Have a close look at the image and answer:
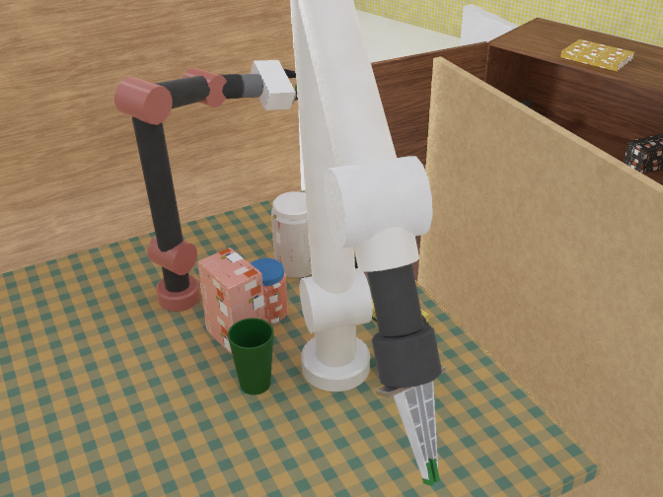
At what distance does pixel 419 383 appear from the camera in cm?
83.7

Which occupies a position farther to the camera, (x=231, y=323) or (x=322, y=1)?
(x=231, y=323)

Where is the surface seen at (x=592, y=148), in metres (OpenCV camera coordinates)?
(0.472, -0.181, 1.421)

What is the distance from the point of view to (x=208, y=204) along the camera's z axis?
6.050 feet

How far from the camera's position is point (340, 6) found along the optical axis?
925 millimetres

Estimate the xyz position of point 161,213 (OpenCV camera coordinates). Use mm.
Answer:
(-291, -60, 1322)

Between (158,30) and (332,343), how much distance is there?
0.767 m

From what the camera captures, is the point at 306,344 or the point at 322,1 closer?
the point at 322,1

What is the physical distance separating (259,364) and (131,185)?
2.243ft

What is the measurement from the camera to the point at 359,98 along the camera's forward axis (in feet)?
2.841

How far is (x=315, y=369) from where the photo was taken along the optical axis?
4.139 ft

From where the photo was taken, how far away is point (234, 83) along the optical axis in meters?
1.476

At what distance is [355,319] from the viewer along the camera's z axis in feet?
3.947

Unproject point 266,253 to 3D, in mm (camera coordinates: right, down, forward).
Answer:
(-132, 11, 1583)

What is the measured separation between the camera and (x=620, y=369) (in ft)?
4.941

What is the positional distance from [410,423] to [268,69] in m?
0.889

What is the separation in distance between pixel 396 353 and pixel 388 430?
405 millimetres

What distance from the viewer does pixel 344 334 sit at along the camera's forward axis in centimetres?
122.9

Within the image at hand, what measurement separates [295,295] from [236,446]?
1.218 feet

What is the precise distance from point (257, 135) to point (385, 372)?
3.496 ft
